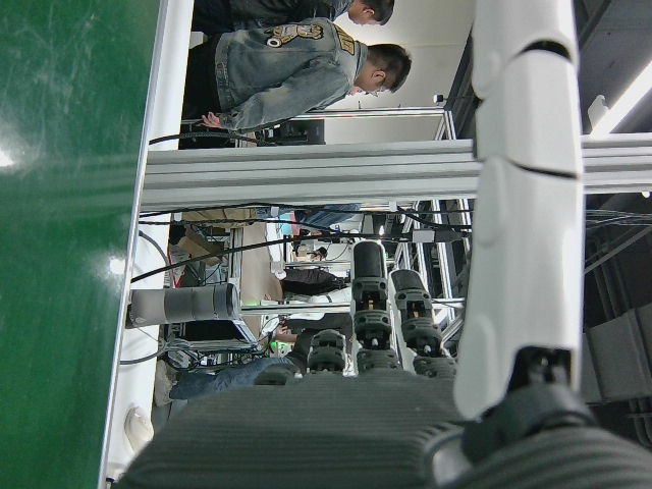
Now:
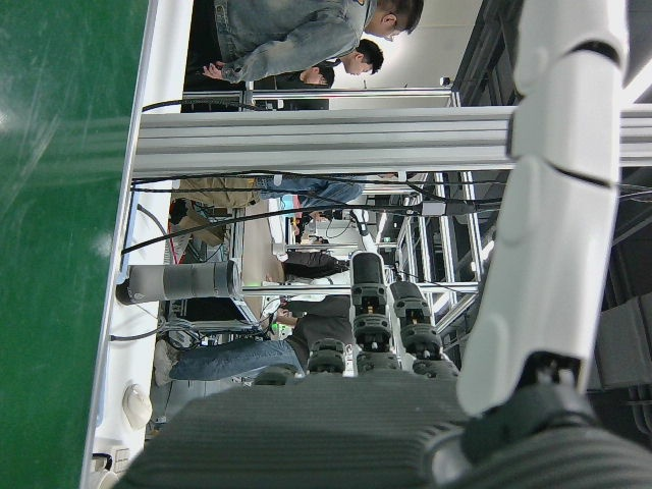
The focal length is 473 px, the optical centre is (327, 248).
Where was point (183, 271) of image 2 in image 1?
[184, 295]
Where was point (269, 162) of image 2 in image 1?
[267, 195]
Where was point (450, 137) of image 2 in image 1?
[437, 168]
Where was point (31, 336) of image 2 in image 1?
[52, 374]
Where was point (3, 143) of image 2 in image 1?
[30, 203]
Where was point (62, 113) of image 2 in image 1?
[79, 169]
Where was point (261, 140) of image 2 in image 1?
[258, 174]
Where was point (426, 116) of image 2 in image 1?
[413, 149]
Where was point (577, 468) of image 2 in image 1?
on the gripper
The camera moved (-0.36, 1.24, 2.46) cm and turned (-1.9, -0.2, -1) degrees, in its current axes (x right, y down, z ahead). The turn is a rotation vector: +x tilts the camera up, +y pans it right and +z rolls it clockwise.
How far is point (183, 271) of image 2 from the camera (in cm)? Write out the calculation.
In image 1: (184, 295)
Lens distortion: small
Without the rotation = (184, 295) rotated by (1.9, 0.2, 1) degrees = (186, 277)
Shift in y = 277 - 271 = 6 px, too small to triangulate
Depth ≈ 95.3 cm
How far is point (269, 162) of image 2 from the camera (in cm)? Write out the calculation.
In image 1: (267, 195)
Lens distortion: small
Without the rotation = (267, 195) rotated by (1.9, 0.2, 1) degrees = (269, 178)
Shift in y = 178 - 162 = 16 px
Pixels from centre = 178 - 248 = -70 px
Depth = (focal length · move down - pixels from centre · move ahead) / shift = (473 · 1.24 - (-70) · 2.46) / 16 = (586.52 - (-172.2)) / 16 = 758.72 / 16 = 47.4 cm
